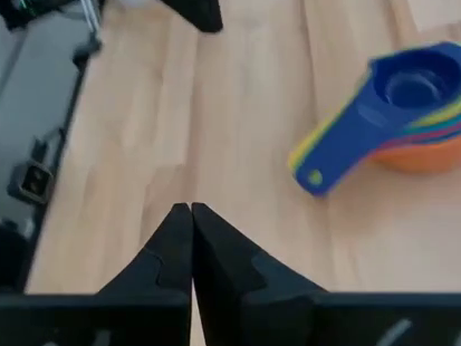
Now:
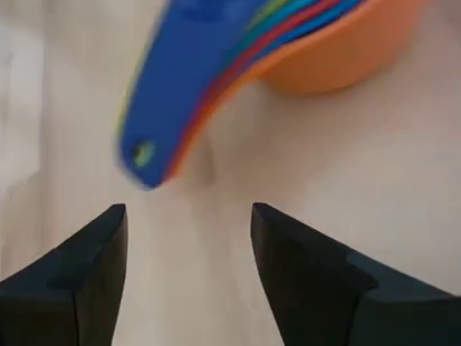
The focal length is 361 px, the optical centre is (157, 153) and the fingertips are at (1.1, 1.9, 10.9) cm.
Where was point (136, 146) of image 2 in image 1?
[310, 172]
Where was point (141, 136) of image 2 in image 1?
[315, 167]
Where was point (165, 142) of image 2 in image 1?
[329, 174]
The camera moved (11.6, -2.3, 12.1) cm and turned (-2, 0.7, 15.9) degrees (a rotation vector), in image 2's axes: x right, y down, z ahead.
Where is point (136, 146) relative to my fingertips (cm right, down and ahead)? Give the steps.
In image 1: (310, 172)
Lens distortion: small
Corrected for the turn = (310, 172) rotated by (2, -0.7, -15.9) degrees = (303, 118)
Shift in x = 303 - 136 = 167 px
Pixels from centre = 303 - 157 = 146 px
Depth = (focal length * move right - pixels from centre * move ahead) / shift = (361 * 11.6 - 146 * 12.1) / 167 = (4187.6 - 1766.6) / 167 = 2421 / 167 = 14.5 cm
Right of the camera = (x - centre x) * depth / focal length = (136 - 157) * 14.5 / 361 = -0.8 cm
Down from the camera = (y - centre y) * depth / focal length = (146 - 153) * 14.5 / 361 = -0.3 cm
From the fingertips = (right, down, depth) - fingertips = (-0.8, -0.3, 14.5) - (1.1, 1.9, 10.9) = (-1.9, -2.2, 3.6) cm
Between the fingers? no
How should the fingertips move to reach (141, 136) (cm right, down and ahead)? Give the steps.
In image 1: (315, 167)
Lens distortion: small
Corrected for the turn = (315, 167) rotated by (2, -0.7, -15.9) degrees = (306, 111)
Shift in x = 306 - 141 = 165 px
Pixels from centre = 306 - 157 = 149 px
Depth = (focal length * move right - pixels from centre * move ahead) / shift = (361 * 11.6 - 149 * 12.1) / 165 = (4187.6 - 1802.9) / 165 = 2384.7 / 165 = 14.5 cm
Right of the camera = (x - centre x) * depth / focal length = (141 - 157) * 14.5 / 361 = -0.6 cm
Down from the camera = (y - centre y) * depth / focal length = (136 - 153) * 14.5 / 361 = -0.7 cm
From the fingertips = (right, down, depth) - fingertips = (-0.6, -0.7, 14.5) - (1.1, 1.9, 10.9) = (-1.7, -2.6, 3.6) cm
Between the fingers? no
